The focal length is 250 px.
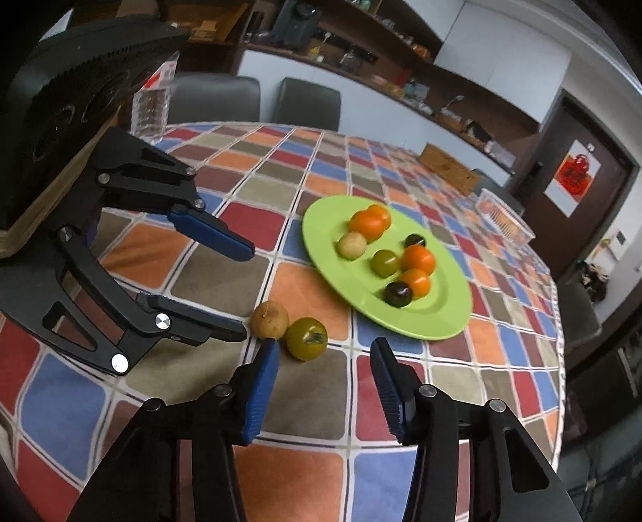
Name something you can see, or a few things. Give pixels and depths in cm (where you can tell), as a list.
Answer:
- water bottle [155,104]
- green tomato [306,338]: 15.1 cm
- wooden box [450,168]: 80.3 cm
- green plate [441,317]: 22.6 cm

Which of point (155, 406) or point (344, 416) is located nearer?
point (155, 406)

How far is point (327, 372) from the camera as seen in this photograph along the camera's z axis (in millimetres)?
164

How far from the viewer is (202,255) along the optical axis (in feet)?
0.63

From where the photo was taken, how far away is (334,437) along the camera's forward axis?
13.2 centimetres

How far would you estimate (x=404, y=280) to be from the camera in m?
0.23

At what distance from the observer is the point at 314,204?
27.3cm

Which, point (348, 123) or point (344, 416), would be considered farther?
point (348, 123)

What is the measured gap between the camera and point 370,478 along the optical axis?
0.12m

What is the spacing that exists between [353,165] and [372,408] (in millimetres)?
477

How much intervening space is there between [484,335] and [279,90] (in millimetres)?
1162

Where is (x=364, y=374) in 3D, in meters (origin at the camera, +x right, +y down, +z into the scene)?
(0.030, 0.073, 0.172)

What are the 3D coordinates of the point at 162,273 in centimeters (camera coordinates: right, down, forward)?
(-12.9, -0.3, 16.5)

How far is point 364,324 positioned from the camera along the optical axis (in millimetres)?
204

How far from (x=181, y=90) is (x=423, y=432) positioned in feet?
3.31

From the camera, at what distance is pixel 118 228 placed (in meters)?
0.17

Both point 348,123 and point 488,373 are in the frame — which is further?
point 348,123

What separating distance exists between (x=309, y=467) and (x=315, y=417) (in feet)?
0.11
